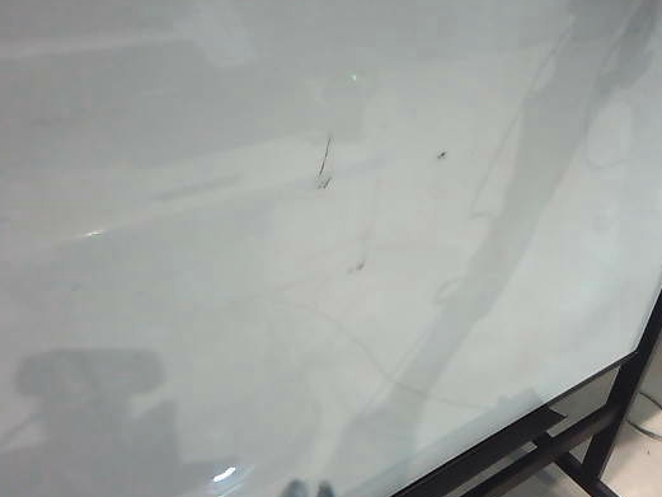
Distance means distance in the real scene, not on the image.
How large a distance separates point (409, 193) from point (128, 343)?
0.253 metres

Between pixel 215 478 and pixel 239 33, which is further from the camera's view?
pixel 215 478

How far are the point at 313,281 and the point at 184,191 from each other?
14.0 cm

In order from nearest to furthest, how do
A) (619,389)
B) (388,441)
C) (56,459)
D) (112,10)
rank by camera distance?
(112,10), (56,459), (388,441), (619,389)

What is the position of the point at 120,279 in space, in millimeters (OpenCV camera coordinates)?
(-139, 20, 391)

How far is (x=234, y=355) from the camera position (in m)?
0.471

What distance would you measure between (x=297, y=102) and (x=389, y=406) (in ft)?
1.191

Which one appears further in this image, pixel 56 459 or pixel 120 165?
pixel 56 459

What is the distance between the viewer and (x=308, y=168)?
0.431 meters

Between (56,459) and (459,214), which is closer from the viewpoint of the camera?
(56,459)

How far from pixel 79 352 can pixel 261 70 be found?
0.731 ft

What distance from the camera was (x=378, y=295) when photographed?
0.534m

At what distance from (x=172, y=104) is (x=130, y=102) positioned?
0.024 m

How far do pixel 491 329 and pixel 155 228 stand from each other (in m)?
0.427

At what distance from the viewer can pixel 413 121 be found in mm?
464

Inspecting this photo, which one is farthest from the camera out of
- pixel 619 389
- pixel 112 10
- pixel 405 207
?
pixel 619 389

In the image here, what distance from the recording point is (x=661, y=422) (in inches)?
56.15

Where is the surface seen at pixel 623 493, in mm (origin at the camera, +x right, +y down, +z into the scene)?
(660, 554, 1251)

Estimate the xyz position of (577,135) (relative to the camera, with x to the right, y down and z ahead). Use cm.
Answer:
(25.4, -11.7, 58.8)

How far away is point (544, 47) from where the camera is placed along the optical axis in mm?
504

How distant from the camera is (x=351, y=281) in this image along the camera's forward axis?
507mm

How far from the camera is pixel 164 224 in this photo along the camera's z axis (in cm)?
39.1

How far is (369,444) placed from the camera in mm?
635
